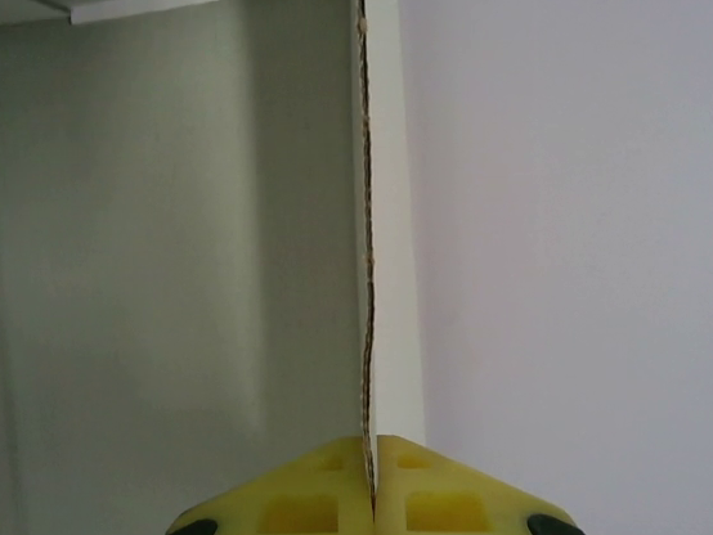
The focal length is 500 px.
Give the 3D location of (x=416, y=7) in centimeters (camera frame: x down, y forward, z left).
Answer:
(-23.6, 45.1, -5.4)

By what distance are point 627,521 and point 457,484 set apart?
20.20 inches

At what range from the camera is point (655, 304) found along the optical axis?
16.69 inches

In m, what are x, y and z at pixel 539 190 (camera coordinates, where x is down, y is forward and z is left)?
(-0.068, 0.446, -0.164)

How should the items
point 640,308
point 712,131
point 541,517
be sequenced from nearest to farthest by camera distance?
point 541,517 < point 712,131 < point 640,308

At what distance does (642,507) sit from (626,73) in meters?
0.389

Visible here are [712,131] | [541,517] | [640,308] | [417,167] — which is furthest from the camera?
[417,167]

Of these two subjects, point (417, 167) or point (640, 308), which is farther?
point (417, 167)

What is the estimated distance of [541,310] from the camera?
1.531 ft

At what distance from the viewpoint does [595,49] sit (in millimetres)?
404

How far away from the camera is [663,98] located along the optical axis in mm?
391

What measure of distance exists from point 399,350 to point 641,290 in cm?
21.5

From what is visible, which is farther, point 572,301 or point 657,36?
point 572,301

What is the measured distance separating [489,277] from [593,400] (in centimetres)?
14.9

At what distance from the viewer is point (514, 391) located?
0.494 m

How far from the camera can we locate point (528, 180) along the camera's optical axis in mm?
448

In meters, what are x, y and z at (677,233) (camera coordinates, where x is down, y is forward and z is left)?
(-0.028, 0.406, -0.264)

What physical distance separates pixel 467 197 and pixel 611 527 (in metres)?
0.349

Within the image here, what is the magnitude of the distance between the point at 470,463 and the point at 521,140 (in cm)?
33.2

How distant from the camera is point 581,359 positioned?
0.460m

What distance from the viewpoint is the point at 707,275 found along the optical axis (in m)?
0.404

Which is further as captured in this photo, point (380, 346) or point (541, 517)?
point (380, 346)

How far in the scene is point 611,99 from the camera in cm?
40.7
